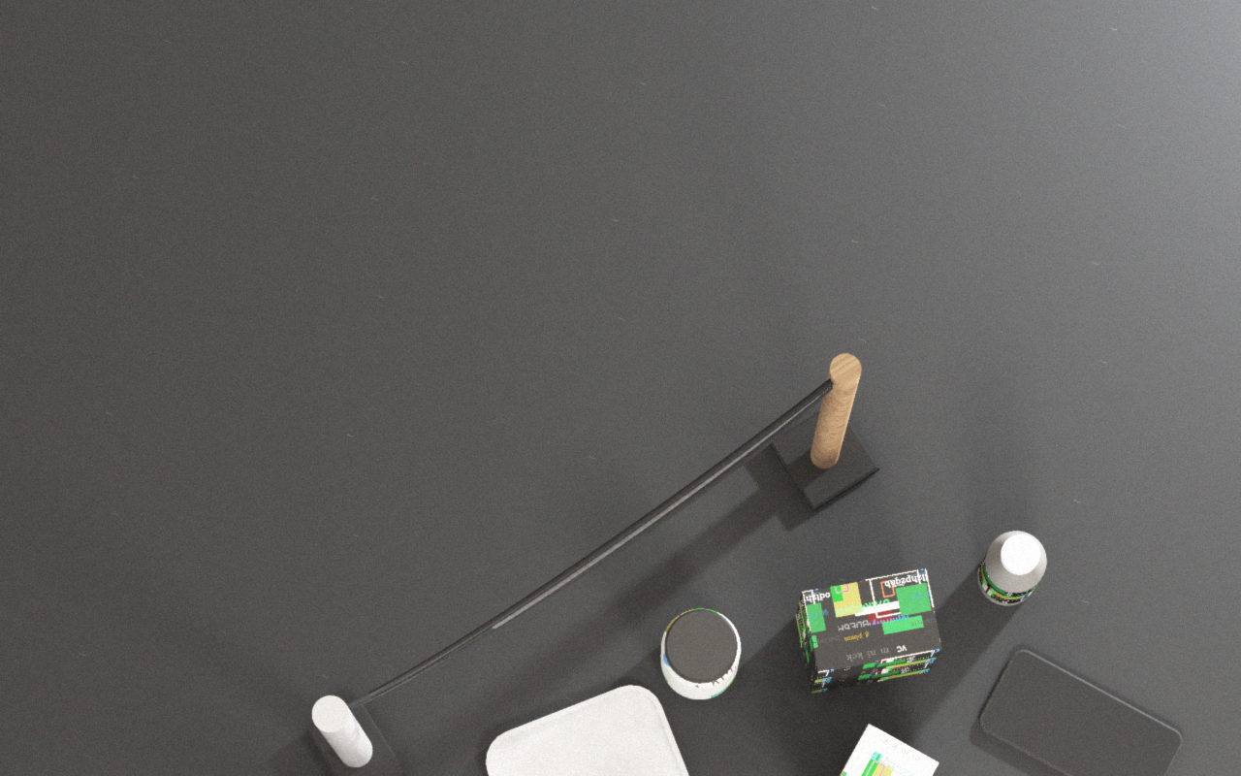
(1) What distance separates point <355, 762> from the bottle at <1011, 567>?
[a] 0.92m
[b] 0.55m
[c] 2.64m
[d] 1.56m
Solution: b
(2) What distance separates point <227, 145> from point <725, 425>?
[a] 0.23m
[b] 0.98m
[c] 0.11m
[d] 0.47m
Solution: d
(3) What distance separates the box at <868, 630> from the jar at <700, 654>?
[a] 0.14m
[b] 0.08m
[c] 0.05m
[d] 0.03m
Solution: a
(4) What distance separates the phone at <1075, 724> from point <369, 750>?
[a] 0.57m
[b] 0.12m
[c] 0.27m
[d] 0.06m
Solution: a
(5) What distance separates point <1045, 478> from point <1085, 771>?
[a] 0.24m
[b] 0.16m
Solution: a
